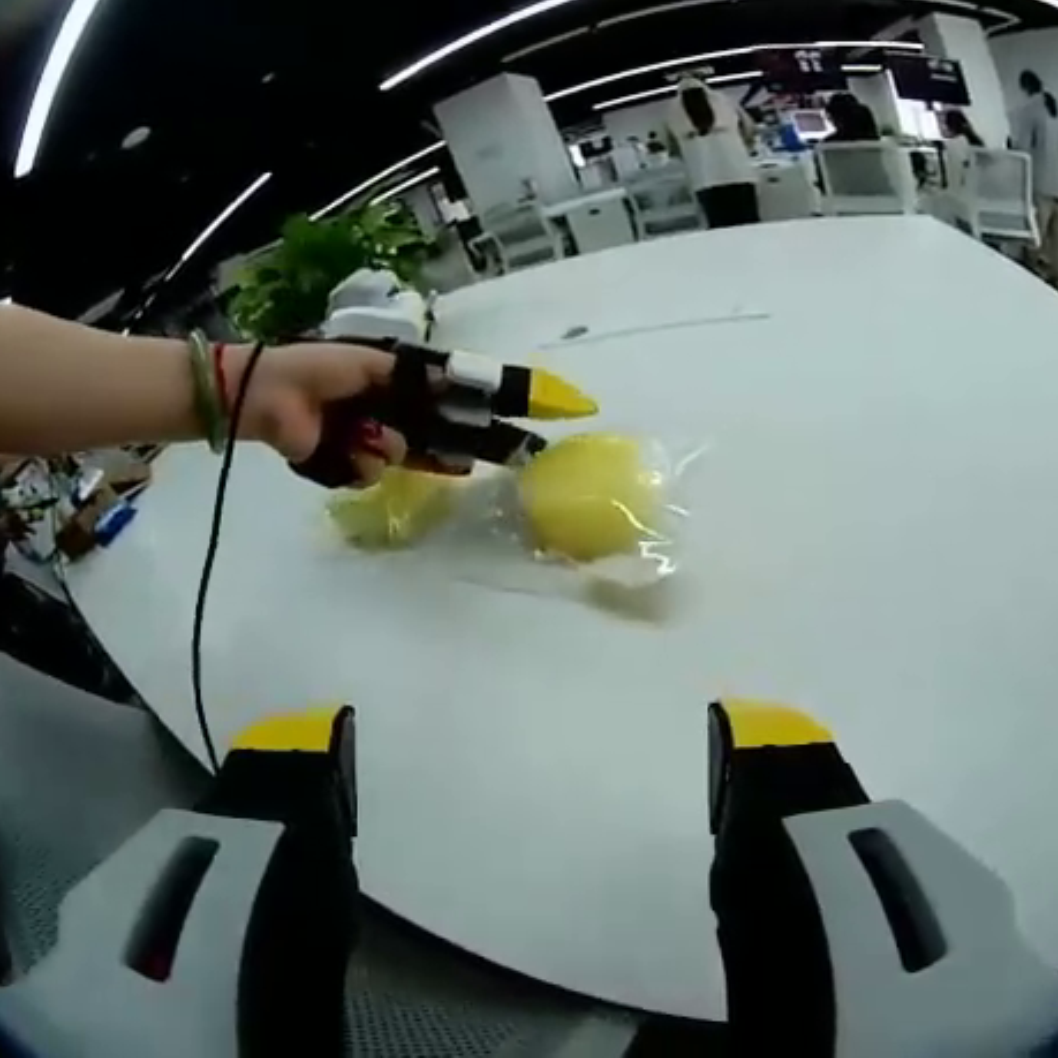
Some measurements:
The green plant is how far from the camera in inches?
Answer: 27 inches
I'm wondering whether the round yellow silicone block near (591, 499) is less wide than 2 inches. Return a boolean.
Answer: false
